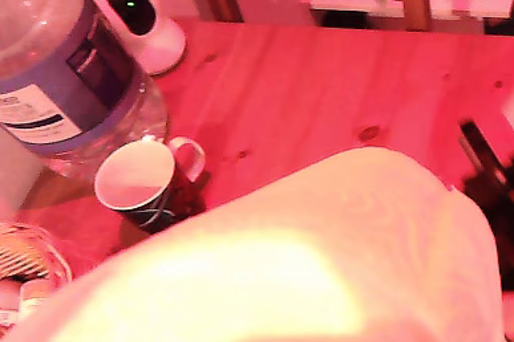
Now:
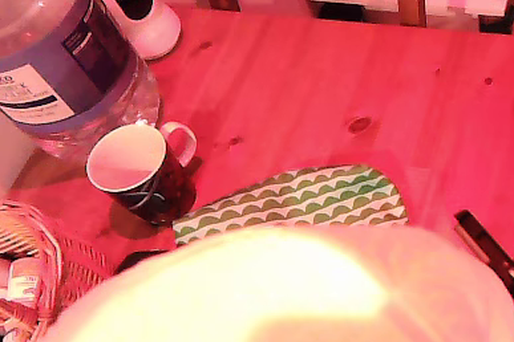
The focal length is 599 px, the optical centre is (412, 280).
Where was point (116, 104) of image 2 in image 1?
[122, 120]
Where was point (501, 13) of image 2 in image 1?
[506, 15]
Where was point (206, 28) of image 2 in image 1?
[211, 41]
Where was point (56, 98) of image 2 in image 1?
[62, 117]
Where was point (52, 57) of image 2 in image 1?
[57, 76]
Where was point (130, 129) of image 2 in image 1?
[138, 145]
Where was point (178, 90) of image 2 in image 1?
[184, 105]
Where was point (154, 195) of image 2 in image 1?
[164, 212]
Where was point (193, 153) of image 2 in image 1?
[201, 167]
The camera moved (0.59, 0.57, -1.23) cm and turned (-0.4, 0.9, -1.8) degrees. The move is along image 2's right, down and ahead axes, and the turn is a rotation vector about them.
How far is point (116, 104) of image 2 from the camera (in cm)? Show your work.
Match in image 1: (122, 120)
Lens distortion: small
With the camera's turn undone = (122, 120) rotated by (0.4, -0.9, 1.8) degrees = (115, 105)
Parallax in x = 115 − 116 = -1 px, too small to triangulate
Estimated depth ≈ 65.0 cm
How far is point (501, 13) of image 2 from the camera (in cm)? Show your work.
Match in image 1: (506, 15)
Lens distortion: small
With the camera's turn undone = (506, 15) rotated by (0.4, -0.9, 1.8) degrees = (505, 14)
Parallax in x = 505 − 501 = 4 px, too small to triangulate
Estimated depth ≈ 125.3 cm
